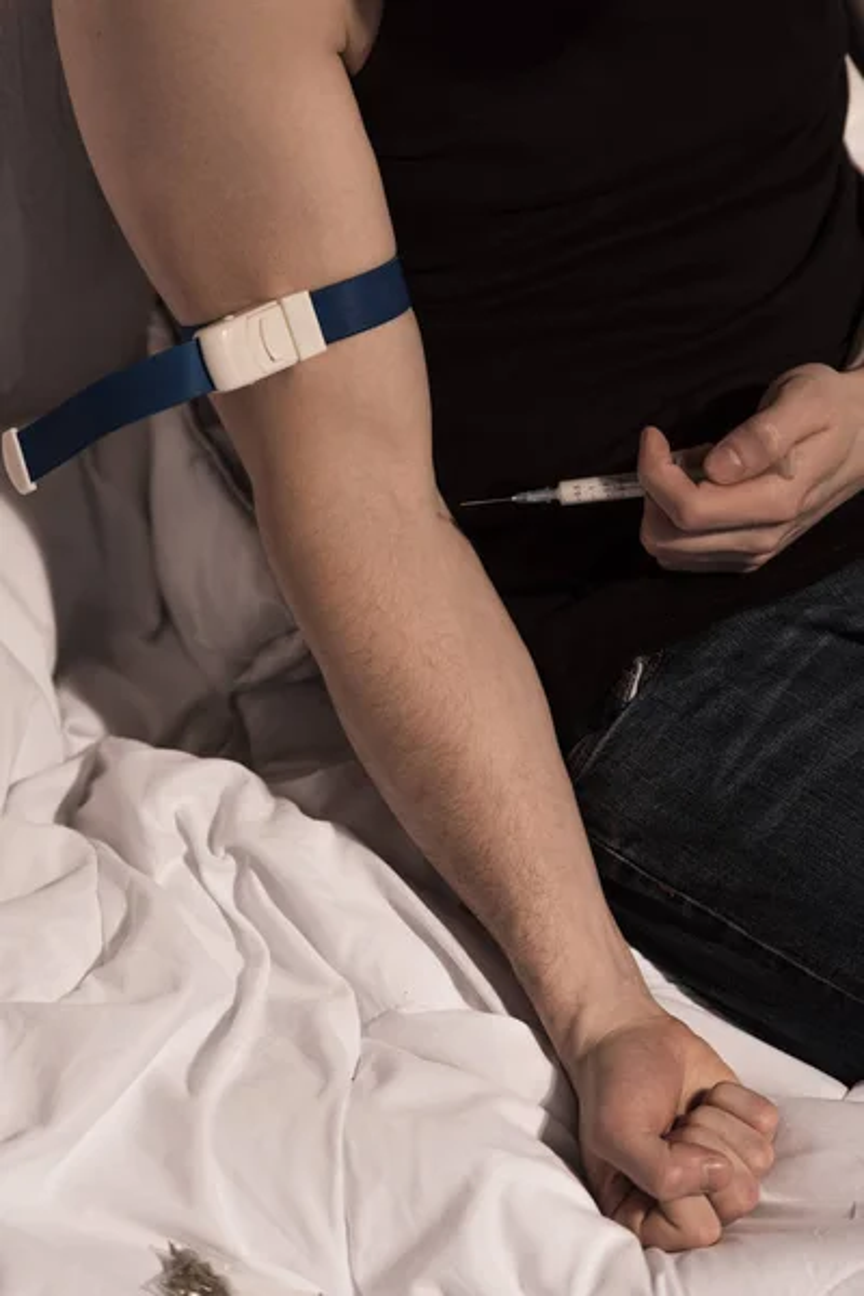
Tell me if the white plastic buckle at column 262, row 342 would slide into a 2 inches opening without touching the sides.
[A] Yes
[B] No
A
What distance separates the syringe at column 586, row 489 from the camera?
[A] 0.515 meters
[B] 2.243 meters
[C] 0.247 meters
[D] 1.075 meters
D
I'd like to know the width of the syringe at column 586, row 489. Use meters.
0.011 meters.
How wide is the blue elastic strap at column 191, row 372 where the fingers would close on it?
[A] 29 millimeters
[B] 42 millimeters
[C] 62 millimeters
A
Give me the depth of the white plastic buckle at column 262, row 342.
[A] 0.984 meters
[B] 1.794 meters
A
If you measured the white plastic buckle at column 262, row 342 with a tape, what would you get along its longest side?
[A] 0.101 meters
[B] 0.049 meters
B
